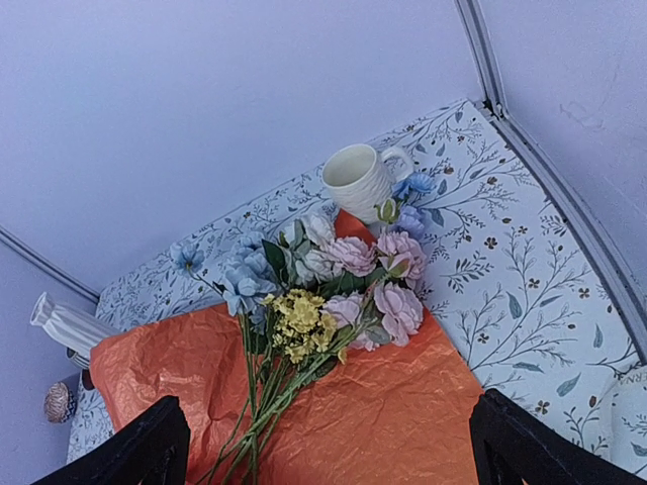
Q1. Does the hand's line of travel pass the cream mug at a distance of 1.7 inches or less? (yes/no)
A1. no

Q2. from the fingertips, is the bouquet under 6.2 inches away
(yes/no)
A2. no

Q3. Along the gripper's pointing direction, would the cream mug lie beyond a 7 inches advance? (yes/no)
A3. yes

